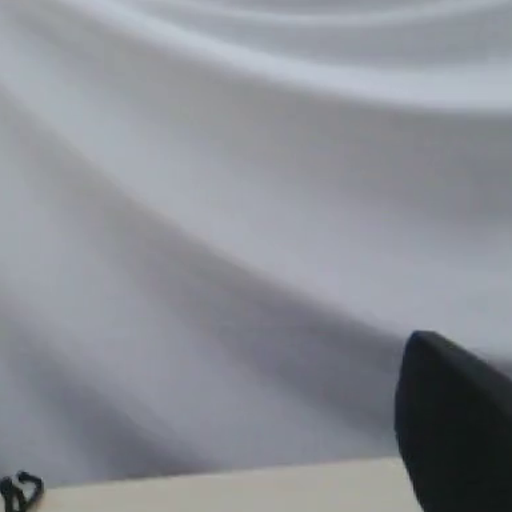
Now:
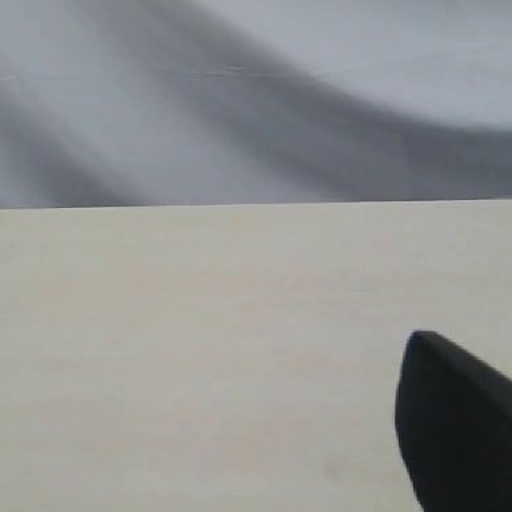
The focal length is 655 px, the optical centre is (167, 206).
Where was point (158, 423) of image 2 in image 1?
out of view
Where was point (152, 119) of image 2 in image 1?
[206, 374]
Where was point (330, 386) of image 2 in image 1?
out of view
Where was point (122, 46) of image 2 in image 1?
[171, 307]
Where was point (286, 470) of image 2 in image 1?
out of view
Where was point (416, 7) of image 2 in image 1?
[447, 251]
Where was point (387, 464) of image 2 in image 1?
out of view
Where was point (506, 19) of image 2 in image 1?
out of view
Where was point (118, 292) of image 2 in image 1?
out of view
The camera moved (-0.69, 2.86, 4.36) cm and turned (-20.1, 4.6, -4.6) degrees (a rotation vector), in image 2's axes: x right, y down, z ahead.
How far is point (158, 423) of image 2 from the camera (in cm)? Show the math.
Match in image 1: out of view, so can't triangulate
Depth ≈ 41.1 cm
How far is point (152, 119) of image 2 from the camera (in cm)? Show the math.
Match in image 1: (206, 374)
Lens distortion: small
Corrected for the turn = (206, 374) rotated by (20.1, -4.6, 4.6) degrees = (148, 141)
Parallax in y = 141 - 119 = 22 px
Pixels from centre = 141 - 206 = -65 px
Depth = (focal length * move down - pixels from centre * move ahead) / parallax = (655 * 2.86 - (-65) * 4.36) / 22 = (1873.3 - (-283.4)) / 22 = 2156.7 / 22 = 98.0 cm
